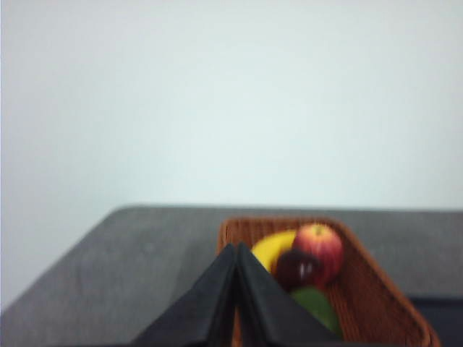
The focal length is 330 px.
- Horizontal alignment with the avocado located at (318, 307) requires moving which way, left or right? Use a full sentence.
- To line up with the avocado located at (318, 307), the gripper must shift right.
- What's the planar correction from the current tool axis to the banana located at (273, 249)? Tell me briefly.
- It's 4.5 cm right and 16.7 cm down.
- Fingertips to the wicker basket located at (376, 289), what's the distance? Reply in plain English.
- Distance from the fingertips to the wicker basket located at (376, 289): 28.9 cm.
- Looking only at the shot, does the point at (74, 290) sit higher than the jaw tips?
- No.
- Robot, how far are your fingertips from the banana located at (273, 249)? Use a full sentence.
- Measured from the fingertips, the banana located at (273, 249) is 30.8 cm away.
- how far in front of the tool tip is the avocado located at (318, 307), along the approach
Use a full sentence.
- The axial distance from the jaws to the avocado located at (318, 307) is 13.0 cm.
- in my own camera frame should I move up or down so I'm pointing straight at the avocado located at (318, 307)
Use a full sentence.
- In image space, the end effector points at the avocado located at (318, 307) after moving down.
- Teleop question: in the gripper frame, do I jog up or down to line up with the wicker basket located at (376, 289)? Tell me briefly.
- Move down.
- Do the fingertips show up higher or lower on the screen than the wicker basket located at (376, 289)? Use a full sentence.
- The fingertips are higher in the photo.
